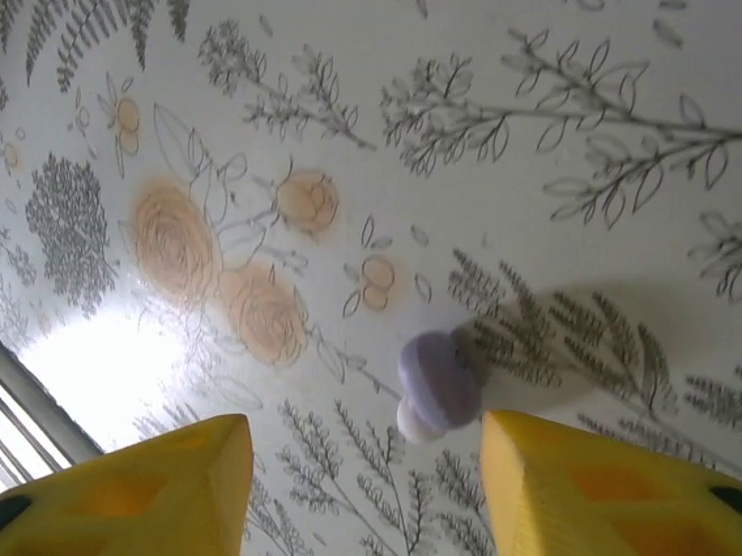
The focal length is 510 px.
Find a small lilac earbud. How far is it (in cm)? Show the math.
Position in the image: (442, 400)
Edges: (404, 386), (478, 386)
Size in the image = 478 - 404 = 74 px
Actual size ≈ 1.6 cm
Depth = focal length × actual size / size in the image = 510 × 1.6 / 74 = 11.0 cm
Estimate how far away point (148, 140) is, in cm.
15.7
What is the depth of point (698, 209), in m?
0.086
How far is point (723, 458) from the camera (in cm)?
9.2
